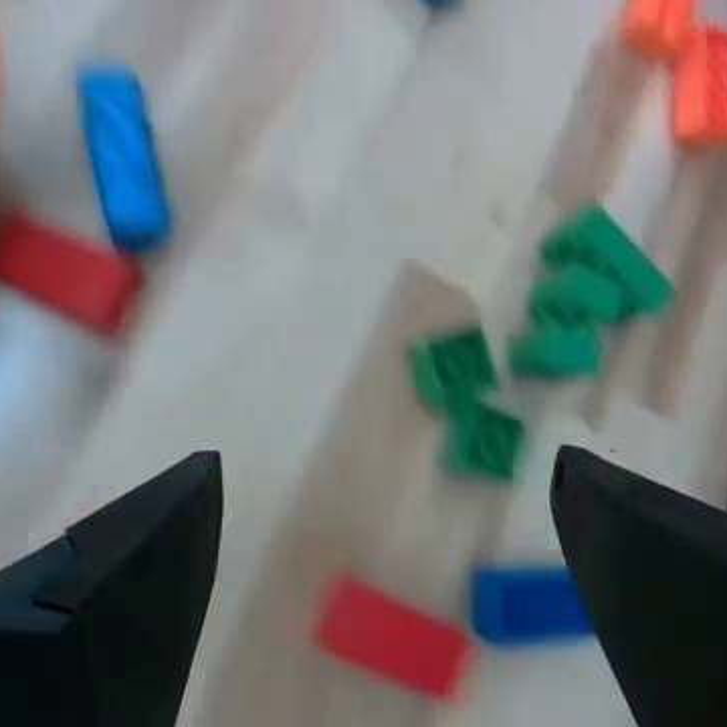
If the green block located at (451, 364) were picked up and set down at the blue block located at (114, 118), which way would it have moved across the image: left or right? left
What is the camera-frame offset (left/right, up/down, forward/back) of the blue block located at (114, 118) relative to the red block located at (374, 633)? left 0.100 m, up 0.201 m and back 0.013 m
Does the red block located at (374, 633) span less than 0.01 m in width? no
Is the blue block located at (114, 118) slimmer than 0.01 m? no
Is the green block located at (451, 364) narrow enough to fit in a gripper that opens to 0.08 m? yes
